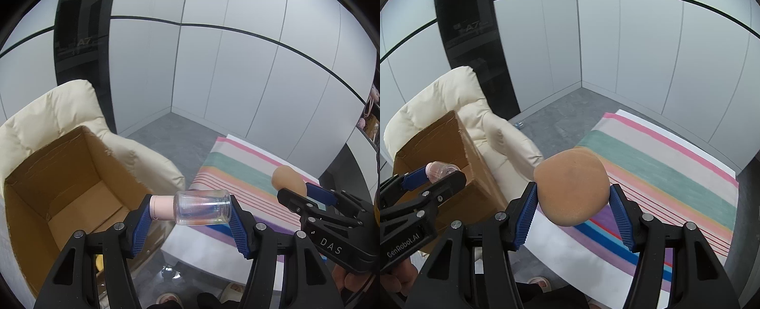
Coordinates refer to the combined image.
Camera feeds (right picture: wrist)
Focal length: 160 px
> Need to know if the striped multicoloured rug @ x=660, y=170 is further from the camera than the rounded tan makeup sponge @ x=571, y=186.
Yes
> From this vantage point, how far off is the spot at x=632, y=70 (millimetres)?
It's 1044 millimetres away.
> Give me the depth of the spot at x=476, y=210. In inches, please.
Roughly 9.7 inches.
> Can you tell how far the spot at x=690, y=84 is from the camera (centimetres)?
Looks like 74.7 centimetres.
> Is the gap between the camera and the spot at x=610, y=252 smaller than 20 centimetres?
No
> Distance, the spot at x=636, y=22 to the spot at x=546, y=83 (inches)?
Roughly 35.7 inches.
